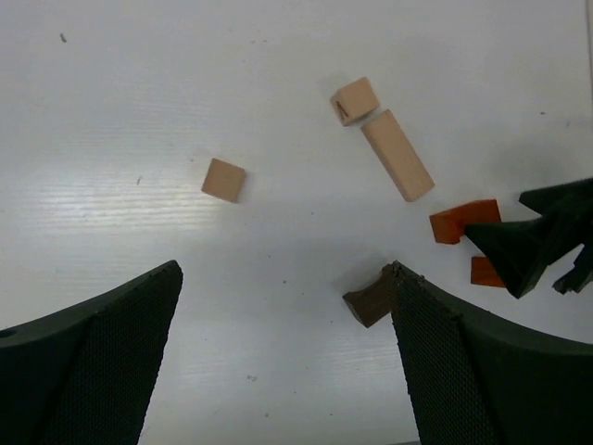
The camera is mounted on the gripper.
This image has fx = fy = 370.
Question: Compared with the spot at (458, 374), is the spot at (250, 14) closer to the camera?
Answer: no

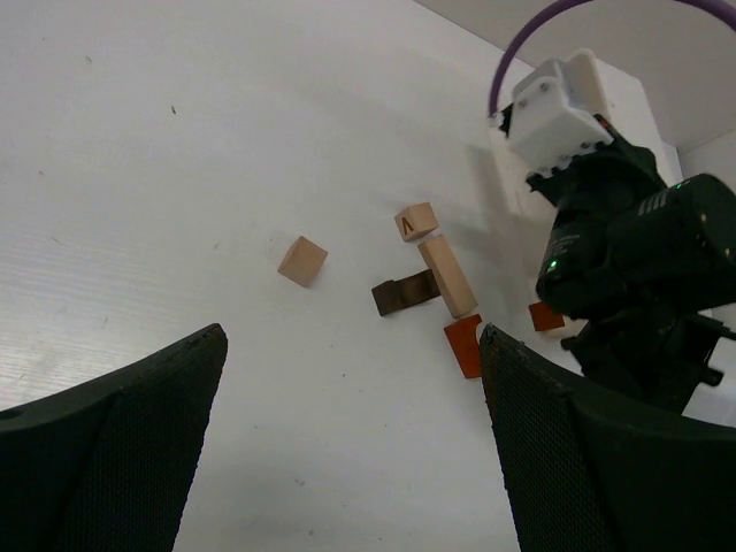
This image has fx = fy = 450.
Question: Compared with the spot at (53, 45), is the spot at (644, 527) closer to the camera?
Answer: yes

